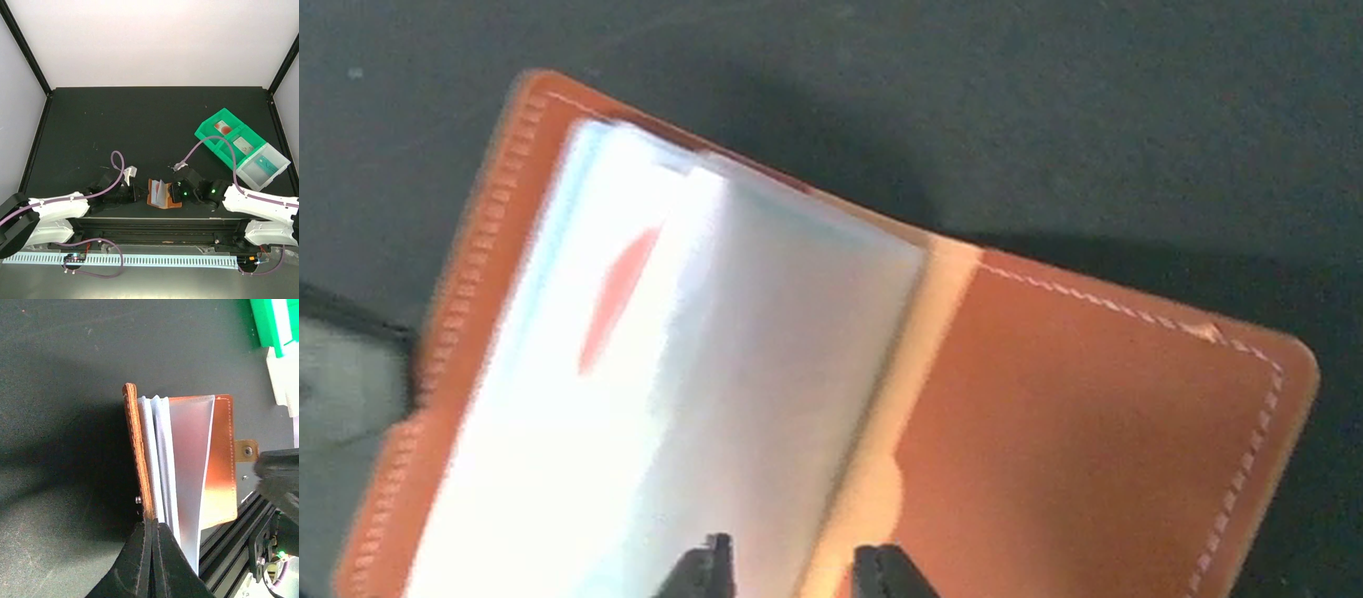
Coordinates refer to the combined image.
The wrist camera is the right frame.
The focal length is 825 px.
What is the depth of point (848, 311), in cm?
14.4
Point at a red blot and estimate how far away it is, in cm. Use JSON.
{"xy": [618, 295], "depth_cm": 13.0}
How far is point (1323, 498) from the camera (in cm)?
13.6
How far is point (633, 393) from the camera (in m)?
0.13
